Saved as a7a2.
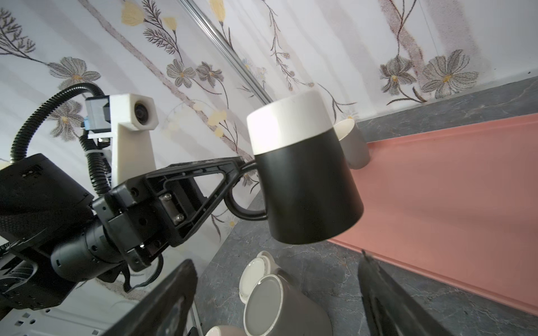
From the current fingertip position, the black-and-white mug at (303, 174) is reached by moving 21 millimeters to the right, 19 millimeters up and 56 millimeters forward.
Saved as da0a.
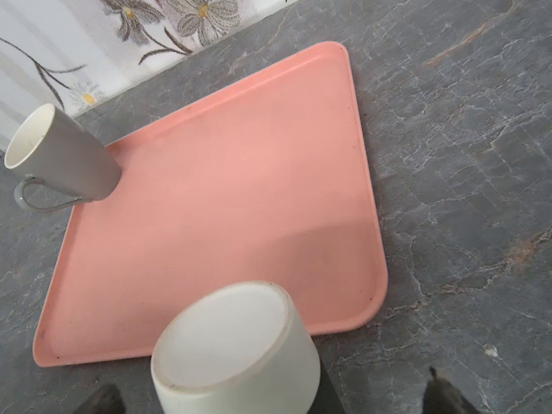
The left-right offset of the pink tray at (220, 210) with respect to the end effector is 46 millimeters to the left.
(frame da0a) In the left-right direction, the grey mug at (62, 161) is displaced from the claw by 227 millimeters to the left.
